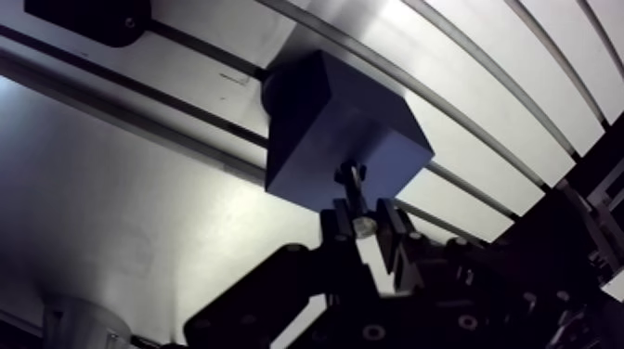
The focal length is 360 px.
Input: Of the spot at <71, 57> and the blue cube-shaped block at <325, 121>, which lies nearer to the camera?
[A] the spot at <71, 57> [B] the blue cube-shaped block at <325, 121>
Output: B
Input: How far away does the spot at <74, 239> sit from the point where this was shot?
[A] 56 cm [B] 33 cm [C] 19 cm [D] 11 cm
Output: B
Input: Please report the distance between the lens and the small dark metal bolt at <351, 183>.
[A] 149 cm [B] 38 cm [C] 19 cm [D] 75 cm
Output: C
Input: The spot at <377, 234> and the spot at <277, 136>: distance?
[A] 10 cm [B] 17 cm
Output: A
